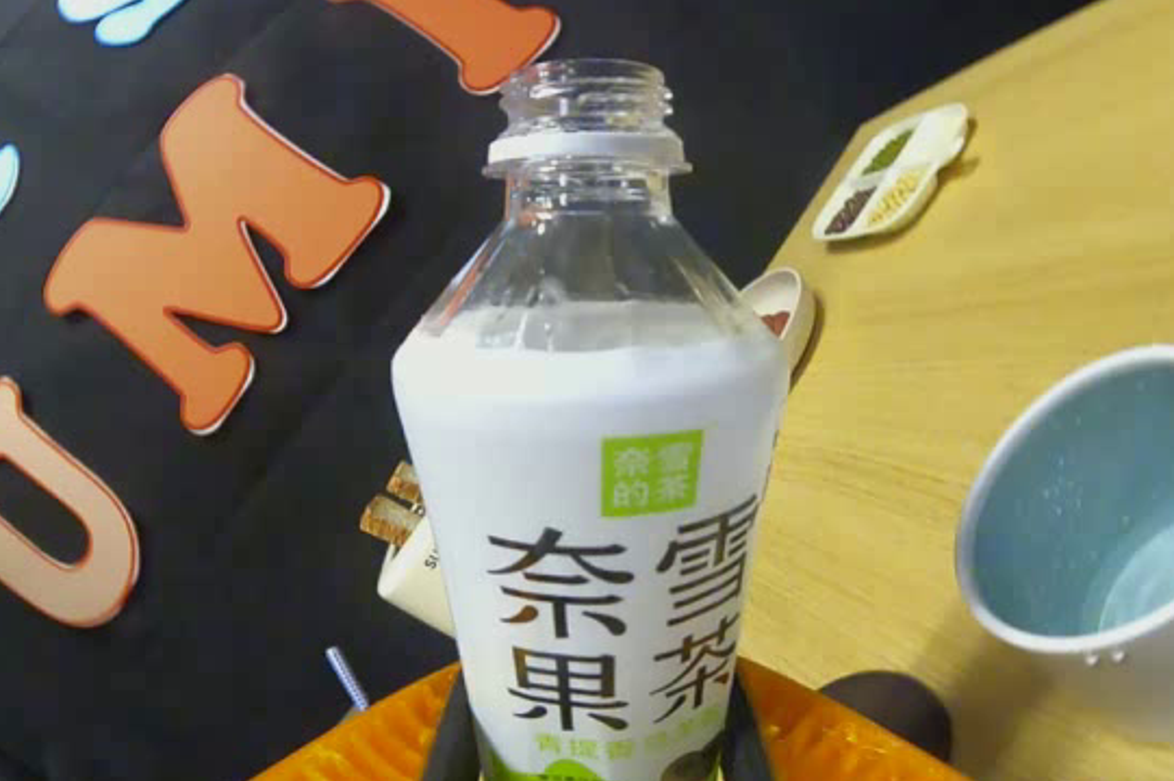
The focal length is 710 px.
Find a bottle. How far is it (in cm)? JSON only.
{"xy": [597, 539], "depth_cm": 8.7}
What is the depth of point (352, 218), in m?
0.628
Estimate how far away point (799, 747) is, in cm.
10.2
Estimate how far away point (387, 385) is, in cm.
63.7
